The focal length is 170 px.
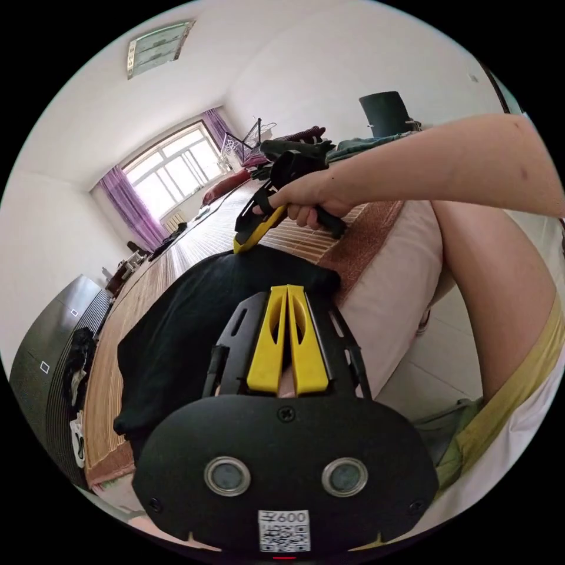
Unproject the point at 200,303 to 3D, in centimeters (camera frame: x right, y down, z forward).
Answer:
(-15.6, 2.6, 27.8)

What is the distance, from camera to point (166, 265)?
2.749 ft

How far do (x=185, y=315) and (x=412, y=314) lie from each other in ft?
1.33

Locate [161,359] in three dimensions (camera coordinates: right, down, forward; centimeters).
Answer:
(-22.4, 12.7, 23.2)

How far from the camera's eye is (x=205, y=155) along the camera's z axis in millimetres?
3771

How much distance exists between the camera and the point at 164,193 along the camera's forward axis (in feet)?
12.06

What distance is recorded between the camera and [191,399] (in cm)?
17.8

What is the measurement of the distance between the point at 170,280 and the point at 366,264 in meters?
0.71

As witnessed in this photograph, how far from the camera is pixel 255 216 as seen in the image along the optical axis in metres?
0.33

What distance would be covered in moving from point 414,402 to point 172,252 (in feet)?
5.83

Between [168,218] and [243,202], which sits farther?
[168,218]

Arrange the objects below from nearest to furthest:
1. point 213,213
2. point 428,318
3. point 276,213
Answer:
point 276,213 < point 428,318 < point 213,213

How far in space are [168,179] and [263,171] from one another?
4923 millimetres

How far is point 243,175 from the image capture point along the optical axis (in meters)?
1.73

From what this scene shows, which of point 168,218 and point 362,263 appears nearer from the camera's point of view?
point 362,263

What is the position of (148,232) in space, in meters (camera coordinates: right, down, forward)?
(-3.982, -1.644, 3.665)

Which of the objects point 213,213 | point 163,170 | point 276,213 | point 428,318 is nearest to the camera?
point 276,213

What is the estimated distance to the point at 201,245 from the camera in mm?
716

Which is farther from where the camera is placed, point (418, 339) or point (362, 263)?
point (418, 339)

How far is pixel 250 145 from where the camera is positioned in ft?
9.62

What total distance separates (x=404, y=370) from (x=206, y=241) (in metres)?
1.25

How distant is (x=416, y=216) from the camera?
26.1cm
